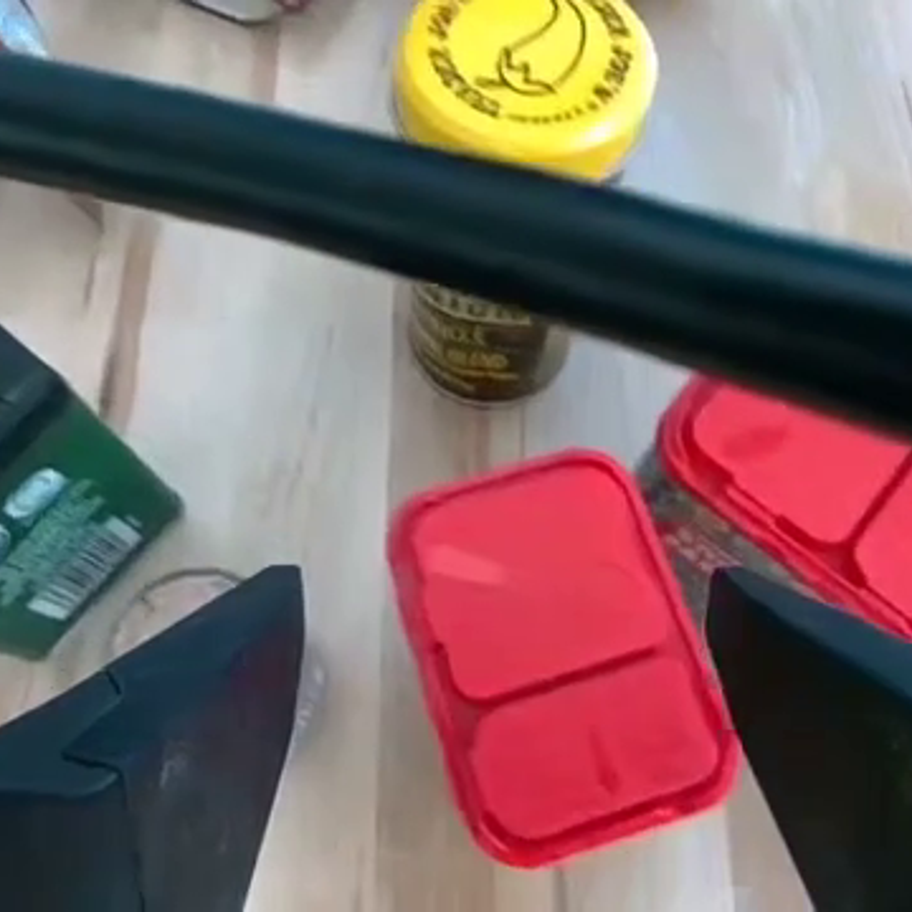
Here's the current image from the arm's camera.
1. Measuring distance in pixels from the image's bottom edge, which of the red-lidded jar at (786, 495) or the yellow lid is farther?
The yellow lid
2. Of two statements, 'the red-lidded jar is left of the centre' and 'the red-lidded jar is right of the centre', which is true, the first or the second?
The second
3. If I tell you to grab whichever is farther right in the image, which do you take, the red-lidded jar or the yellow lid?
The red-lidded jar
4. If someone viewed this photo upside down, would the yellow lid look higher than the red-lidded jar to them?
No
